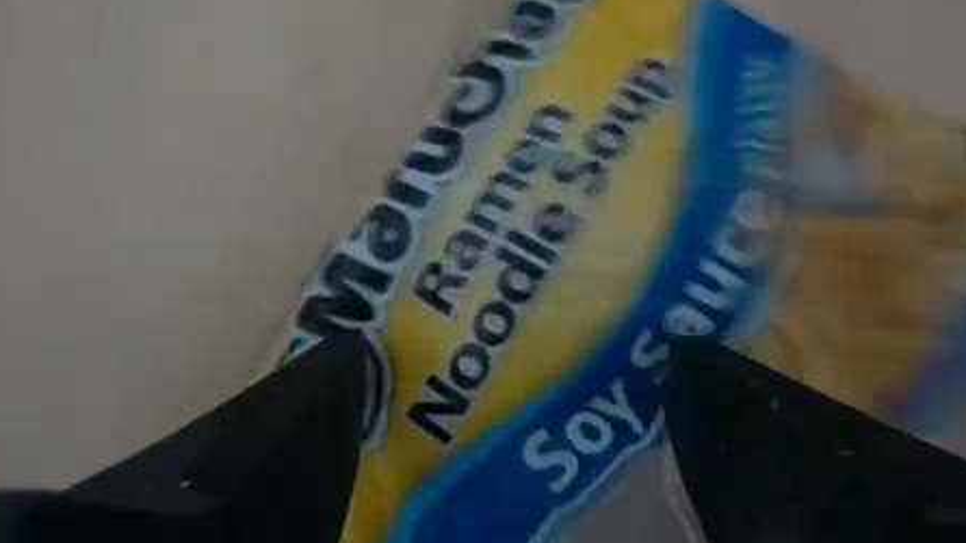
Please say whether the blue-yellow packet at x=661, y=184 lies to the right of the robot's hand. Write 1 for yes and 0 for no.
1
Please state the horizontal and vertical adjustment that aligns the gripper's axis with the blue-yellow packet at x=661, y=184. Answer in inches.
right: 0.9 inches, up: 1.0 inches
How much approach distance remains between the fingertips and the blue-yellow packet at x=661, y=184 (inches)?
0.5 inches
